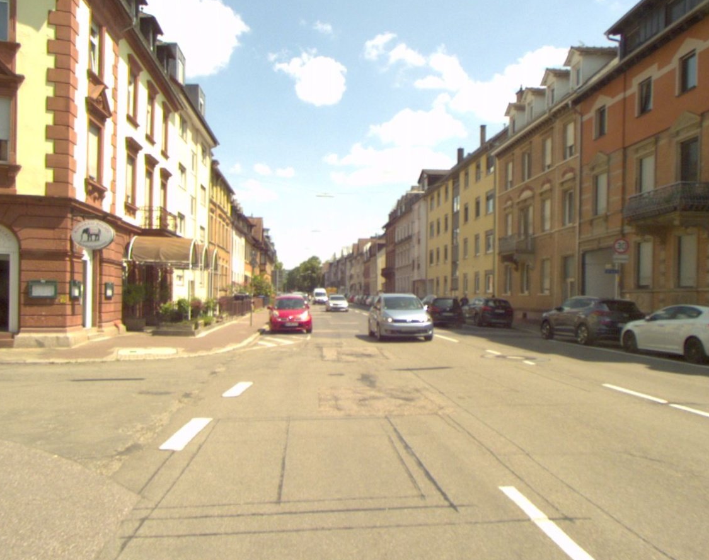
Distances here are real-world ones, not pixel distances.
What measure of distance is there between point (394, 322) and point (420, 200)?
4387 cm

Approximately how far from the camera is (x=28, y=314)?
15.3m

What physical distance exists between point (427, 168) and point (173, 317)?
152 ft

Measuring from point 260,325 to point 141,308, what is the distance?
20.5ft

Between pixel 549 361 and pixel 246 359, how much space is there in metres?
7.49

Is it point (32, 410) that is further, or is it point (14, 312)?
point (14, 312)

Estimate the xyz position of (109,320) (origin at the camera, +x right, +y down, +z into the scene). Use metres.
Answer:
(-8.45, 1.41, 19.09)

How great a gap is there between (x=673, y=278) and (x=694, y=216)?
2.94m

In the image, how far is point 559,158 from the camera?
30.1m

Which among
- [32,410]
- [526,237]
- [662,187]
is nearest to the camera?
[32,410]

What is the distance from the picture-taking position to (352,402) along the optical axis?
8.68m

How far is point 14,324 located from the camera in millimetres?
15495

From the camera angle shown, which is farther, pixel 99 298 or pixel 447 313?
pixel 447 313

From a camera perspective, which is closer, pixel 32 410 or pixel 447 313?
pixel 32 410

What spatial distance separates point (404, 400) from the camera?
8837 mm

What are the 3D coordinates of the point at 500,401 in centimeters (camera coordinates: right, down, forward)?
(215, 184, 872)

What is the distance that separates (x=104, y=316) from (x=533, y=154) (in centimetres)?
2515

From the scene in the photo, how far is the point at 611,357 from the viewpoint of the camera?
1533 centimetres

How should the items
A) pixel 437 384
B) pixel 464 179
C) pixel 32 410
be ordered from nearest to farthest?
pixel 32 410 < pixel 437 384 < pixel 464 179

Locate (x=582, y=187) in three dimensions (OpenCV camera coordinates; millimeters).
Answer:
(10433, -4258, 27600)

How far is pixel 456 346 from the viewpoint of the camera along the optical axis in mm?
17438

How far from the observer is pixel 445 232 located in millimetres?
53183

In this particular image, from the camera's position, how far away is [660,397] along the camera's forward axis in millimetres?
9419
